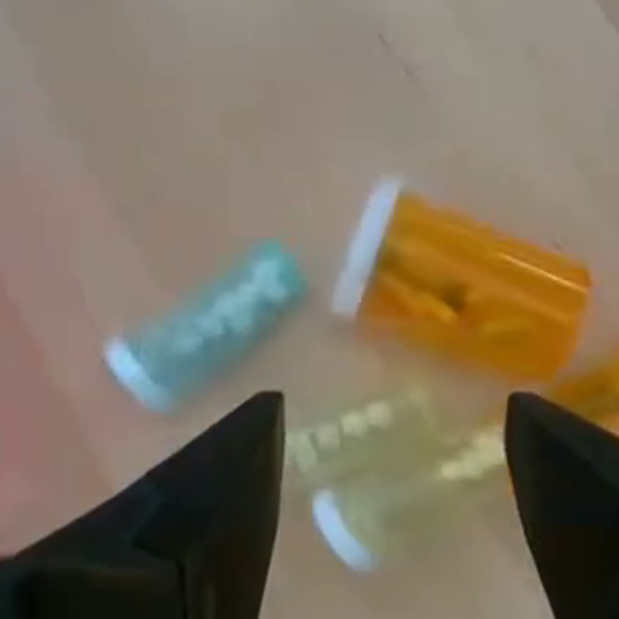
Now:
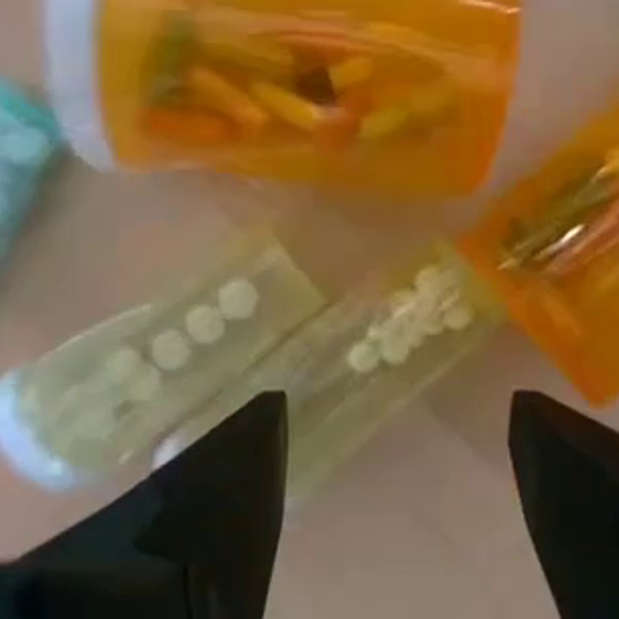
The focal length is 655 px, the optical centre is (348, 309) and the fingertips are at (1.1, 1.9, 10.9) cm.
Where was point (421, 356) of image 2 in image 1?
[490, 477]
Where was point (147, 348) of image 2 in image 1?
[314, 432]
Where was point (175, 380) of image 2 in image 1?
[329, 455]
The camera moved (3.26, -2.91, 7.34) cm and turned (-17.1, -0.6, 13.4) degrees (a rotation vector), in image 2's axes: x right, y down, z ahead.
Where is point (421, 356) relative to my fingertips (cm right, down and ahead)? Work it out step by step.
Match in image 1: (490, 477)
Lens distortion: small
With the camera's turn undone = (490, 477) rotated by (17.1, 0.6, -13.4) degrees = (506, 243)
Shift in y = 243 - 356 = -113 px
Pixels from centre = 243 - 309 = -66 px
Depth = (focal length * move down - pixels from centre * move ahead) / shift = (655 * (-2.91) - (-66) * 7.34) / (-113) = (-1906.05 - (-484.44)) / (-113) = -1421.61 / (-113) = 12.6 cm
Right of the camera = (x - centre x) * depth / focal length = (421 - 348) * 12.6 / 655 = 1.4 cm
Down from the camera = (y - centre y) * depth / focal length = (356 - 309) * 12.6 / 655 = 0.9 cm
From the fingertips = (right, down, depth) - fingertips = (1.4, 0.9, 12.6) - (1.1, 1.9, 10.9) = (0.3, -1.0, 1.7) cm
Between the fingers? no
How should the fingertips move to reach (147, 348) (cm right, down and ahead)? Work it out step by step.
Match in image 1: (314, 432)
Lens distortion: small
With the camera's turn undone = (314, 432) rotated by (17.1, 0.6, -13.4) degrees = (328, 240)
Shift in x = 328 - 147 = 181 px
Pixels from centre = 328 - 348 = -20 px
Depth = (focal length * move right - pixels from centre * move ahead) / shift = (655 * 3.26 - (-20) * 7.34) / 181 = (2135.3 - (-146.8)) / 181 = 2282.1 / 181 = 12.6 cm
Right of the camera = (x - centre x) * depth / focal length = (147 - 348) * 12.6 / 655 = -3.9 cm
Down from the camera = (y - centre y) * depth / focal length = (348 - 309) * 12.6 / 655 = 0.8 cm
From the fingertips = (right, down, depth) - fingertips = (-3.9, 0.8, 12.6) - (1.1, 1.9, 10.9) = (-5.0, -1.1, 1.7) cm
Between the fingers? no
